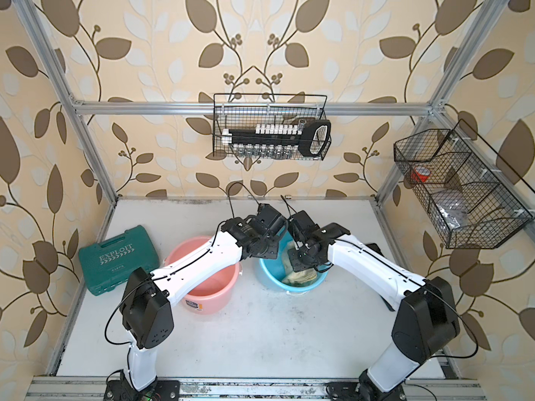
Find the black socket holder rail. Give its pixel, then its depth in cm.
(281, 141), 87.1 cm
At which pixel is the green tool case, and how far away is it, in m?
(106, 264), 0.962 m
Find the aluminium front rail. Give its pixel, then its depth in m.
(470, 390), 0.779 m
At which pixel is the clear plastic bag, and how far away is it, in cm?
(454, 212), 73.8 cm
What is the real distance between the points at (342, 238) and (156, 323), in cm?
41.2
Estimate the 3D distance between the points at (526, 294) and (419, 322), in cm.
44.2
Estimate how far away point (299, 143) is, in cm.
86.5
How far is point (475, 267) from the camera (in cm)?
79.7
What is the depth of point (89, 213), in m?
1.068
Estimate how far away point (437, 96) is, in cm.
89.4
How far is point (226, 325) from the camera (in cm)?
88.4
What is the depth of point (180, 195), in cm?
125.4
